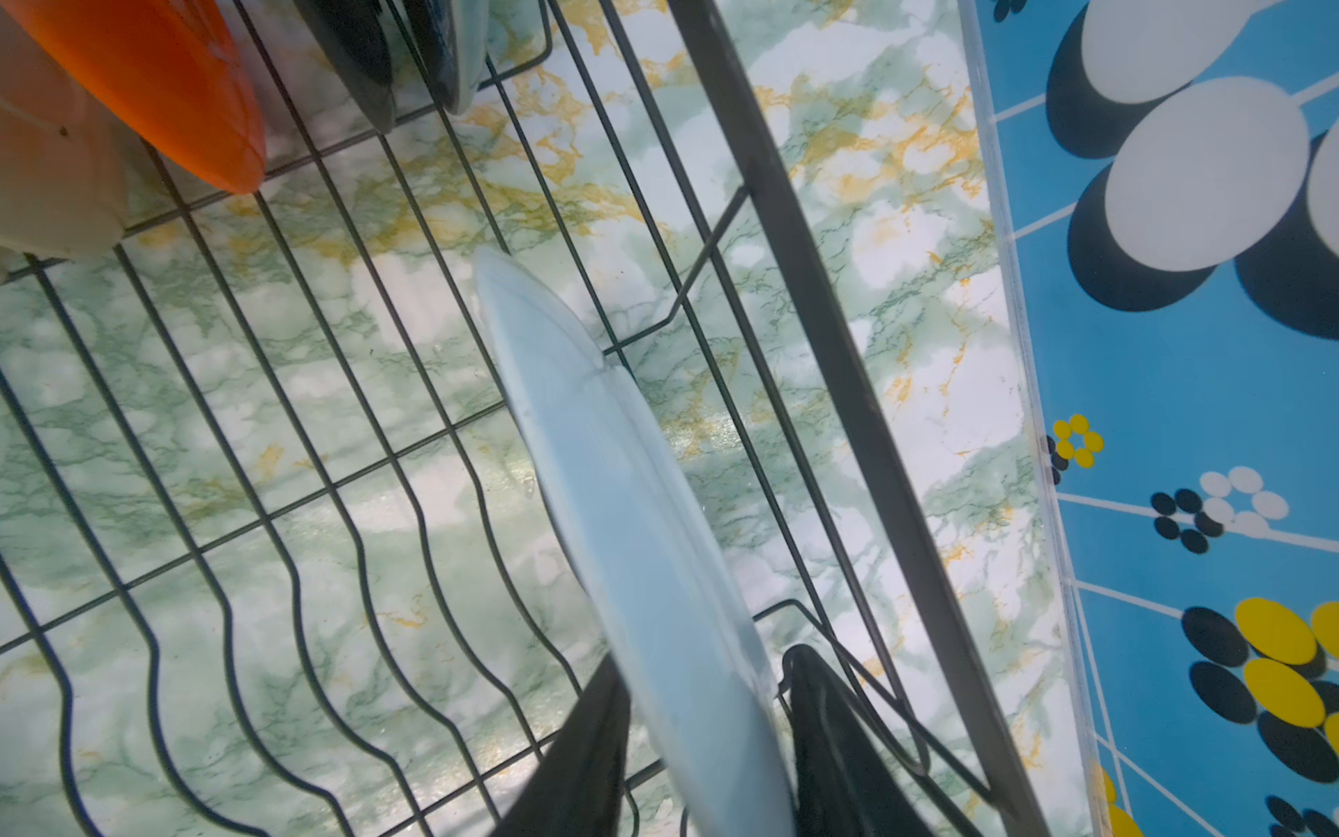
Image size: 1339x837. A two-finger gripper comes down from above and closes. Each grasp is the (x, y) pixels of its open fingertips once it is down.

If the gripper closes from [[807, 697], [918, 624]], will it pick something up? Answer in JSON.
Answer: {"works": true}

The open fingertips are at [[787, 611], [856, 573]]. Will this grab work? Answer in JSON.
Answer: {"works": false, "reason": "slips"}

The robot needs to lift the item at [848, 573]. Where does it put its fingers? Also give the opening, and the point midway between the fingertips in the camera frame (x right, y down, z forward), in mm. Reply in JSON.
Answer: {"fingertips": [[824, 678], [898, 630]], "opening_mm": 47, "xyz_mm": [89, 122, 252]}

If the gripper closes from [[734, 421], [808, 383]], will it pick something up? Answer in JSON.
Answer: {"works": true}

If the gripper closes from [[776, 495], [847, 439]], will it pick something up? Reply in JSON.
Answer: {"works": false, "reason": "slips"}

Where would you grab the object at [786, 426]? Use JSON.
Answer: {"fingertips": [[736, 390], [780, 358]]}

